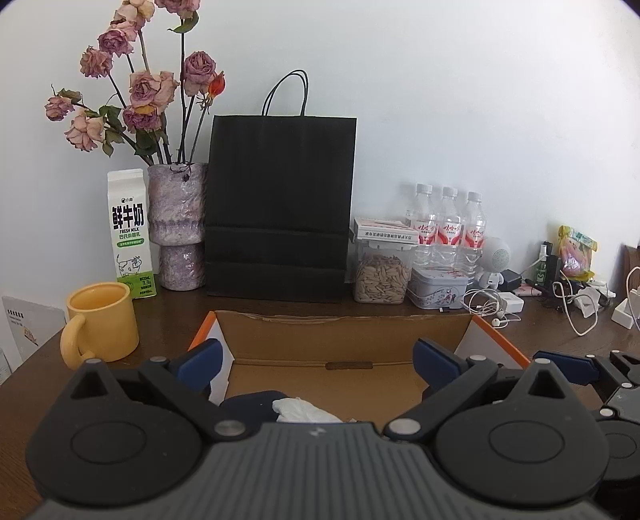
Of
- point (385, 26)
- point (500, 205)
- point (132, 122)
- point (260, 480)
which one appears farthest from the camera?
point (500, 205)

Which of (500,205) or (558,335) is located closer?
(558,335)

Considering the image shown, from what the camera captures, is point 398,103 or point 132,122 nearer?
point 132,122

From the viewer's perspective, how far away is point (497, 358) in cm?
28.6

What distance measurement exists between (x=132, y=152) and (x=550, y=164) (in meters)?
1.043

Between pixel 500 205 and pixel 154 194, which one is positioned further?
pixel 500 205

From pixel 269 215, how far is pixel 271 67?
0.324m

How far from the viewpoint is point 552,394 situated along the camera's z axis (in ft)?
0.210

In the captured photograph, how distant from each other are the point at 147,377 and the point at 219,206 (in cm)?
45.7

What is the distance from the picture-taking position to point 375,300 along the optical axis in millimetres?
544

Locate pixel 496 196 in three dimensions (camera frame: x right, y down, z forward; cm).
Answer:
(42.6, -16.8, 60.9)

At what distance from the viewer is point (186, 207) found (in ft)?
1.593

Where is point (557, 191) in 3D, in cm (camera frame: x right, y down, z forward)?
(65.9, -20.8, 60.6)

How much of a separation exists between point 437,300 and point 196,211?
473 mm

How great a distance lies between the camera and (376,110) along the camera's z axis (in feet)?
1.809

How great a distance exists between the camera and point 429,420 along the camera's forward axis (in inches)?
2.40

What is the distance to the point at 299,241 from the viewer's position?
0.513 metres

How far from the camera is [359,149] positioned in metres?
0.575

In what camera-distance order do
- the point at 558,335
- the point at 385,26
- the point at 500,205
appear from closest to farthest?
the point at 558,335 < the point at 385,26 < the point at 500,205

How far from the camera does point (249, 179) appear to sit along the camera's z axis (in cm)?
48.6

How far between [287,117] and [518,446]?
521mm

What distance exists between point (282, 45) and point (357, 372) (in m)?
0.626

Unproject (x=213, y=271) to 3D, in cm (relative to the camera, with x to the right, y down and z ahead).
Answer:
(-19.2, 0.7, 52.5)
